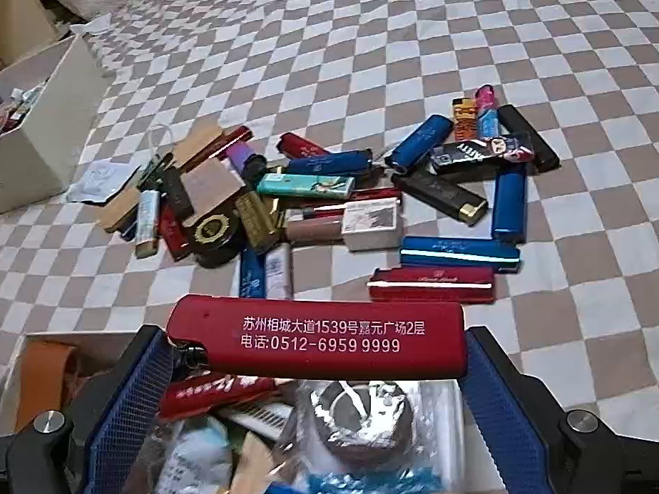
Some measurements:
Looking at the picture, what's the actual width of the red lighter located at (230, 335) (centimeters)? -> Best guess: 2.0 centimeters.
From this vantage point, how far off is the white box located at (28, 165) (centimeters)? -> Looks like 47.4 centimeters.
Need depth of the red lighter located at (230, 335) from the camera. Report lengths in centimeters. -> Roughly 10.9 centimeters.
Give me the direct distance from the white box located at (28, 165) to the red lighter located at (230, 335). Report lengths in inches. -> I get 20.1 inches.
